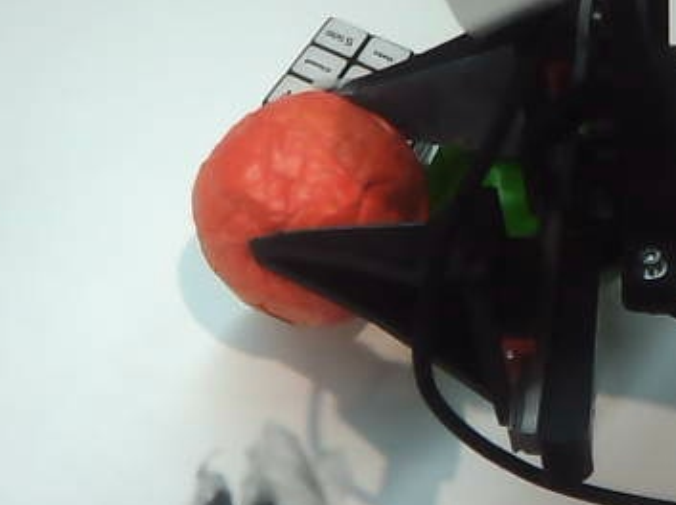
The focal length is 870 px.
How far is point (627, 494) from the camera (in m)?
0.295
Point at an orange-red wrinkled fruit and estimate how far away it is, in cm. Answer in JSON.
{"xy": [313, 159], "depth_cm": 24.9}
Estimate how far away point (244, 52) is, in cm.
41.2
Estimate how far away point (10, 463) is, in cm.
28.4
